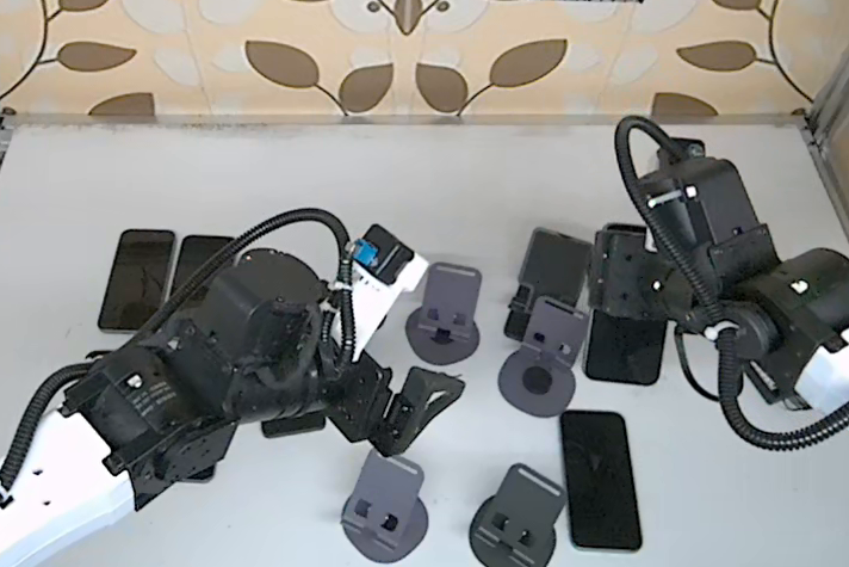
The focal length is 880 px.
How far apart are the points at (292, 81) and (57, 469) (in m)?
0.81
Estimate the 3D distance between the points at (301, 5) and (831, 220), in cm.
73.6
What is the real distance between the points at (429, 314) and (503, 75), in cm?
40.8
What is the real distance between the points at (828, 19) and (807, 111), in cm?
17.1
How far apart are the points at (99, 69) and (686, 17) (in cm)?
78.3
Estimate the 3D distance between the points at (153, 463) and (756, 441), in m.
0.34
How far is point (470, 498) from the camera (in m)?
0.89
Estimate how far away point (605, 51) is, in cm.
118.0
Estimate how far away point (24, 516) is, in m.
0.47
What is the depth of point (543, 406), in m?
0.96
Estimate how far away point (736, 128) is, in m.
1.22
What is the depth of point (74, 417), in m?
0.51
